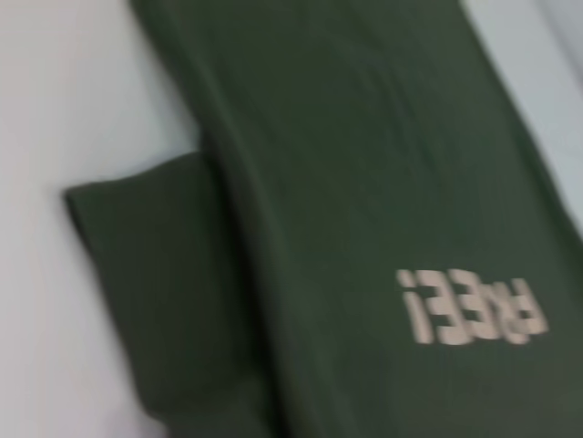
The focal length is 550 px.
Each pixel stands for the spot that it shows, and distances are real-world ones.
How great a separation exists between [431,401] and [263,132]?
191 millimetres

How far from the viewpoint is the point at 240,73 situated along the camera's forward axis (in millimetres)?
364

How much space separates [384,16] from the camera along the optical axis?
1.867ft

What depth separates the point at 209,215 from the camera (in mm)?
291

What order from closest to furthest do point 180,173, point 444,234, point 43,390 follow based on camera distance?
point 43,390, point 180,173, point 444,234

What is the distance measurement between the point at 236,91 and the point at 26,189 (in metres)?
0.16

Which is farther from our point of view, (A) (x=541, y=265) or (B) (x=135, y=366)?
(A) (x=541, y=265)

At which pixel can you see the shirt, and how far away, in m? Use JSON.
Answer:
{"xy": [365, 182], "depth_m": 0.398}

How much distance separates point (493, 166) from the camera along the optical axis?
1.830 feet

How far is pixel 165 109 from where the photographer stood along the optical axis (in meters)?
0.31

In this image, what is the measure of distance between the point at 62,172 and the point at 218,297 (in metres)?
0.09

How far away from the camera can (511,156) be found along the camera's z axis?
601mm

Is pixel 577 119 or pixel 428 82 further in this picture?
pixel 577 119

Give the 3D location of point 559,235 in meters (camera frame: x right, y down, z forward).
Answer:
(0.280, 0.014, 0.572)

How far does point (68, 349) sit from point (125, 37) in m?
0.18

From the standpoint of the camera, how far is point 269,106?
367mm

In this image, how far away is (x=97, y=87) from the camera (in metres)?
0.28

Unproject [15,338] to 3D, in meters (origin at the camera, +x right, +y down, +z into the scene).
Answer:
(-0.099, 0.042, 0.204)
